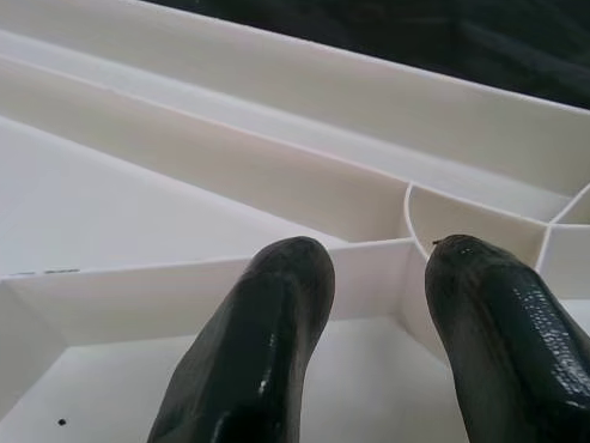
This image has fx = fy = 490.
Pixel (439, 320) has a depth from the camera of 3.6in.
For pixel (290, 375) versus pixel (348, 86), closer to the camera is pixel (290, 375).
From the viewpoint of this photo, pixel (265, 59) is 8.5in away.
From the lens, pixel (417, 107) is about 7.7in away.
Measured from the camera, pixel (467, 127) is 7.4in away.
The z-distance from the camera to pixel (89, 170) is 8.5in.
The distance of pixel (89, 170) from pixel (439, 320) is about 6.9in.
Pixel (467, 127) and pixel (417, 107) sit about 0.8in from each other.
